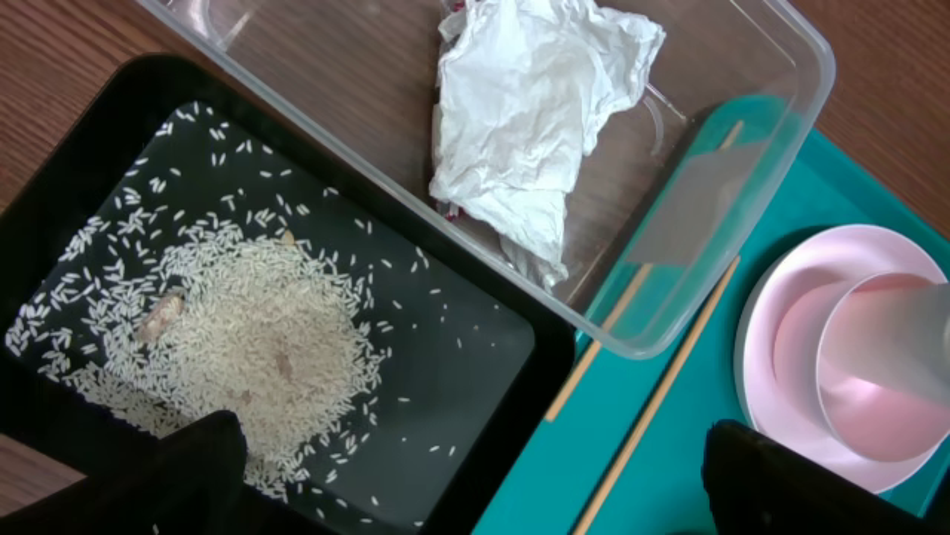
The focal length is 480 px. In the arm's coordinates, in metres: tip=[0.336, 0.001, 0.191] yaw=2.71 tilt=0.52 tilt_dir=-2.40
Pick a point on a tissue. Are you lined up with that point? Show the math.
Tissue: at (549, 58)
Where the gripper would land: (405, 330)
Offset right in the picture ≈ 0.071 m
Offset up in the picture ≈ 0.149 m
Picture right, in the arm's axes = (cos(yaw), sin(yaw)) = (cos(2.71), sin(2.71)) = (-0.908, 0.418)
Picture up, in the arm's axes = (-sin(yaw), cos(yaw)) = (-0.418, -0.908)
Move = offset right × picture right + offset up × picture up = 0.071 × (-0.908, 0.418) + 0.149 × (-0.418, -0.908) = (-0.127, -0.106) m
Goal = tip + move = (0.336, 0.001) + (-0.127, -0.106) = (0.209, -0.105) m
Length of the move = √((-0.127)² + (-0.106)²) = 0.165 m
Lined up (within 0.02 m)? 0.165 ≥ 0.02, so no
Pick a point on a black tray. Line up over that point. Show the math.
Black tray: at (67, 428)
Where the gripper would land: (405, 330)
Offset right in the picture ≈ -0.169 m
Offset up in the picture ≈ -0.047 m
Picture right, in the arm's axes = (cos(yaw), sin(yaw)) = (cos(2.71), sin(2.71)) = (-0.908, 0.418)
Picture up, in the arm's axes = (-sin(yaw), cos(yaw)) = (-0.418, -0.908)
Move = offset right × picture right + offset up × picture up = -0.169 × (-0.908, 0.418) + (-0.047) × (-0.418, -0.908) = (0.173, -0.028) m
Goal = tip + move = (0.336, 0.001) + (0.173, -0.028) = (0.509, -0.027) m
Length of the move = √(0.173² + (-0.028)²) = 0.175 m
Already lined up (within 0.02 m)? 0.175 ≥ 0.02, so no
